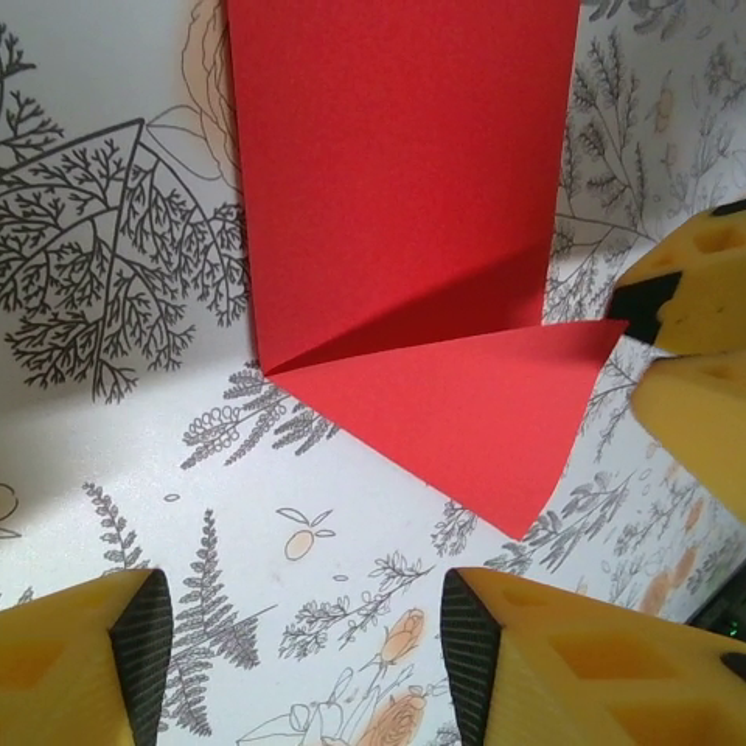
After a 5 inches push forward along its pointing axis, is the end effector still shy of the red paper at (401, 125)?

nope

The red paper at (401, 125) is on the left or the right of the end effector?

right

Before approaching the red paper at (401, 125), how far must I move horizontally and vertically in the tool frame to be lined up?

right by 0.8 inches and up by 2.5 inches

